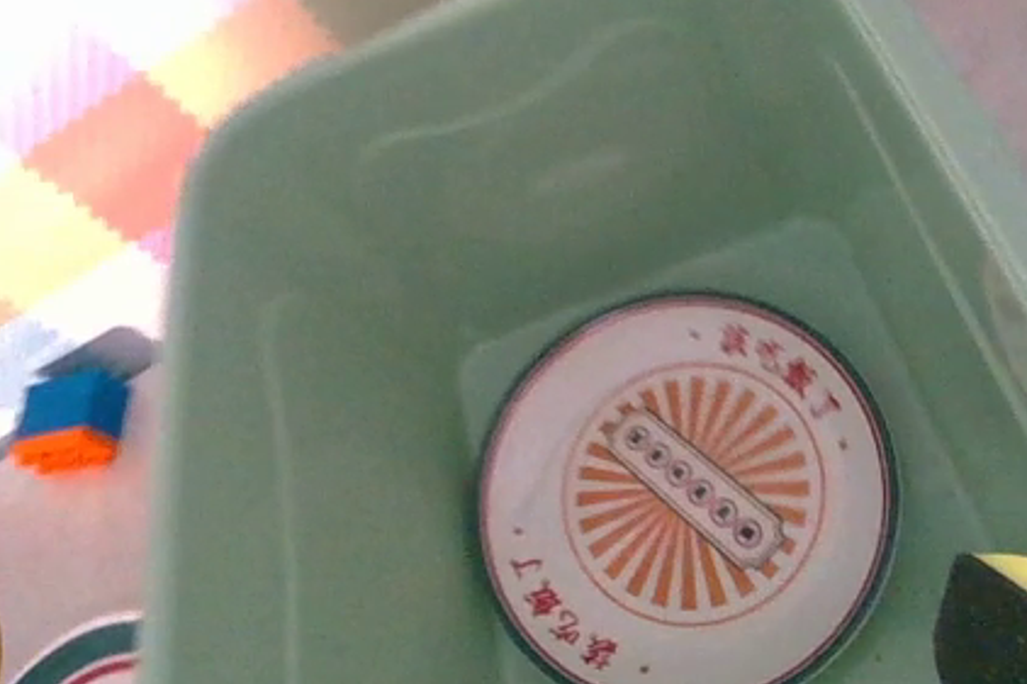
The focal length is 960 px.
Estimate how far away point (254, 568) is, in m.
0.304
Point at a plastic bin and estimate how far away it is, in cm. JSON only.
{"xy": [697, 101], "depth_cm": 38.7}
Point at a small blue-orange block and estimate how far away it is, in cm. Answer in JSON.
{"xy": [81, 397], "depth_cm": 59.3}
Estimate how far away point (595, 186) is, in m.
0.423
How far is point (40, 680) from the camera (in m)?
0.510
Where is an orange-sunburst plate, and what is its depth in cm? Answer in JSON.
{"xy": [692, 500], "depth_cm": 39.5}
